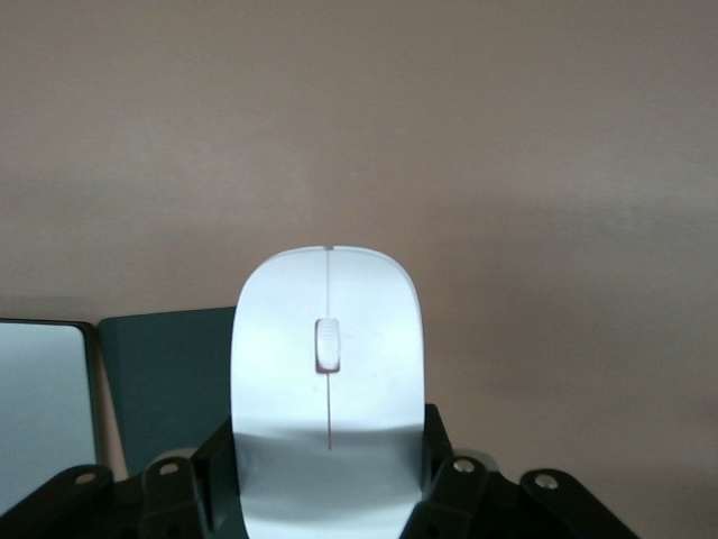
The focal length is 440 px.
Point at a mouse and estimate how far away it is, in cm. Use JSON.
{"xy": [328, 334], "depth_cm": 12.2}
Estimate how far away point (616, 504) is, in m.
0.350
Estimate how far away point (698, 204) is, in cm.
30.7
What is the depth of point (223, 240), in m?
0.331
